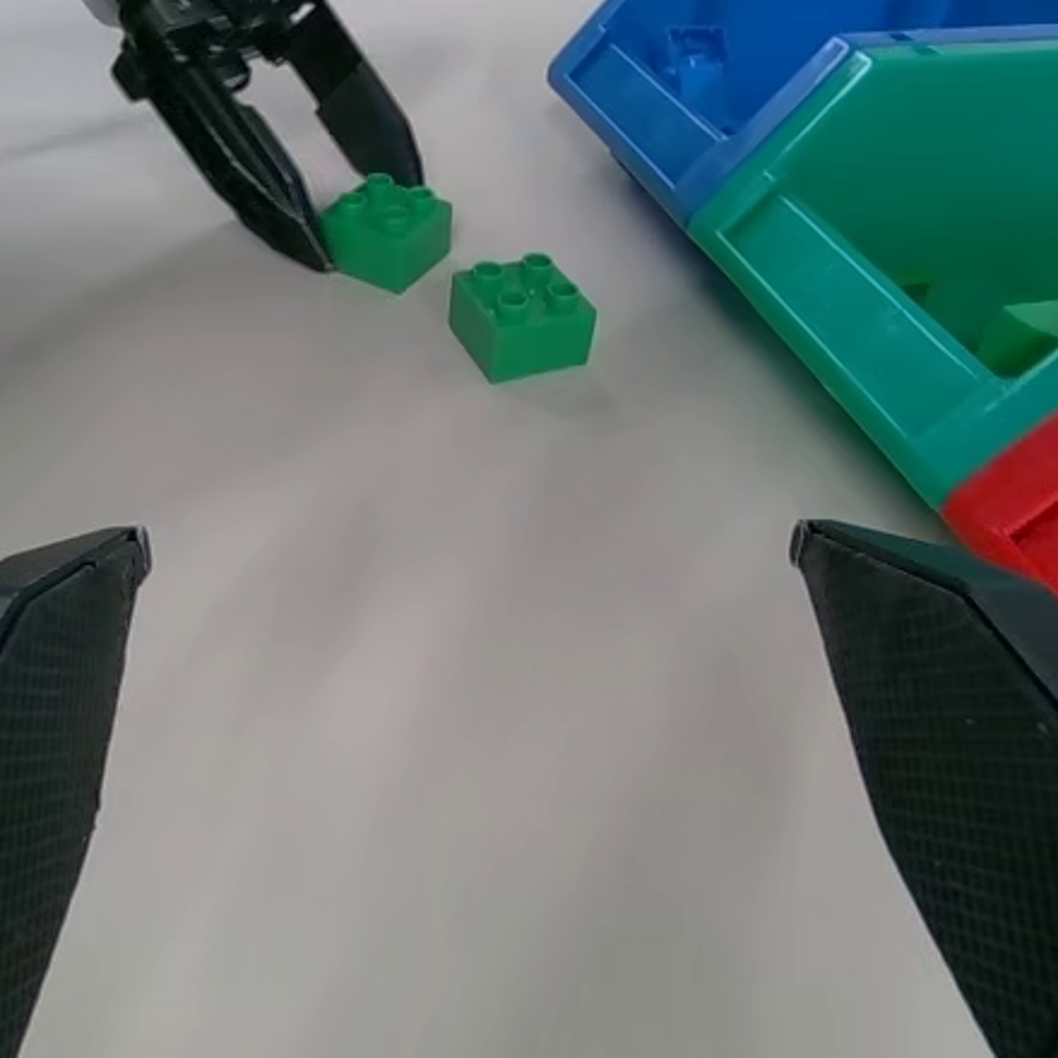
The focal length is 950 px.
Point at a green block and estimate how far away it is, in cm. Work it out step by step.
Position in the image: (522, 318)
Endpoints: (452, 331), (588, 301)
Size in pixels = sqrt((588 - 452)^2 + (331 - 301)^2) = 139 px
Real size ≈ 4.0 cm
Distance from the camera = focal length * real size / size in pixels = 950 * 4.0 / 139 = 27.3 cm
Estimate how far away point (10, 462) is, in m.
0.23
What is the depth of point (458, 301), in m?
0.27
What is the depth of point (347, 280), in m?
0.30
